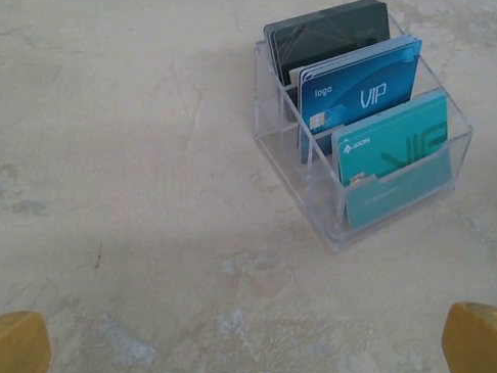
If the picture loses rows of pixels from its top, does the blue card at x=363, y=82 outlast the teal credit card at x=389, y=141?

no

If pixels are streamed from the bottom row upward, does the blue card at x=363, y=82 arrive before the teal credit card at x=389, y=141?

no

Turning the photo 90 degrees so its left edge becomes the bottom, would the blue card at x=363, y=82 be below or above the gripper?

above

